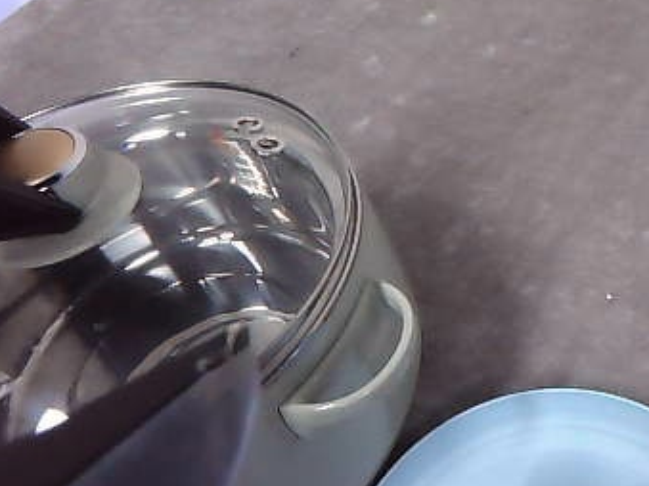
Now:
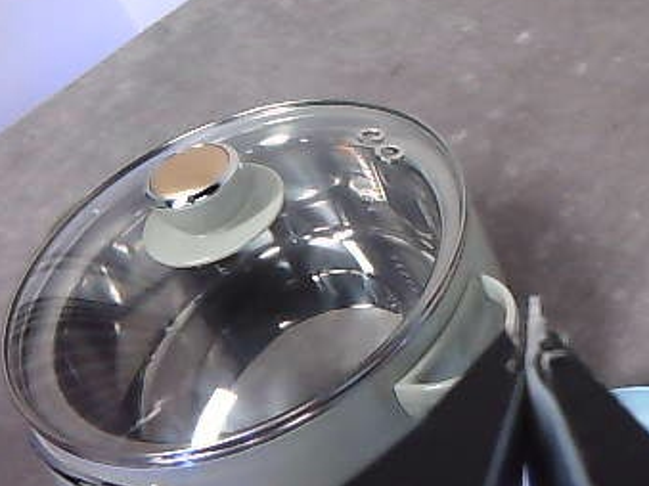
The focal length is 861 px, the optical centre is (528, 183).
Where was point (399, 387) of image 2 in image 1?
[286, 409]
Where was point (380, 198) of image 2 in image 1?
[269, 194]
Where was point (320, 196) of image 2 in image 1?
[201, 193]
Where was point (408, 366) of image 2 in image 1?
[300, 380]
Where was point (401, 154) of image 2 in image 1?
[281, 146]
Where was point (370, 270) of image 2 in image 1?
[262, 272]
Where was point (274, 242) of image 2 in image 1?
[153, 243]
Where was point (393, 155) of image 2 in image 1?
[272, 148]
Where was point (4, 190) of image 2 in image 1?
out of view
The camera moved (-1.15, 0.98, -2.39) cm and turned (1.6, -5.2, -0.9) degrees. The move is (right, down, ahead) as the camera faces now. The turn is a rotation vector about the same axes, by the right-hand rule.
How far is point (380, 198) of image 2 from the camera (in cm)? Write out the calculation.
In image 1: (269, 194)
Lens distortion: small
With the camera's turn undone = (269, 194) rotated by (-1.6, 5.2, 0.9) degrees = (352, 214)
Parallax in x = 352 − 380 = -28 px
Pixels from centre = 352 − 528 = -176 px
Depth = (focal length × move right − pixels from centre × move ahead) ÷ parallax = (861 × (-1.15) − (-176) × (-2.39)) ÷ (-28) = (-990.15 − 420.64) ÷ (-28) = -1410.79 ÷ (-28) = 50.4 cm
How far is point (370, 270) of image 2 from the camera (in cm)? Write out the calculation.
In image 1: (262, 272)
Lens distortion: small
With the camera's turn undone = (262, 272) rotated by (-1.6, 5.2, 0.9) degrees = (343, 291)
Parallax in x = 343 − 370 = -27 px
Pixels from centre = 343 − 528 = -185 px
Depth = (focal length × move right − pixels from centre × move ahead) ÷ parallax = (861 × (-1.15) − (-185) × (-2.39)) ÷ (-27) = (-990.15 − 442.15) ÷ (-27) = -1432.3 ÷ (-27) = 53.0 cm
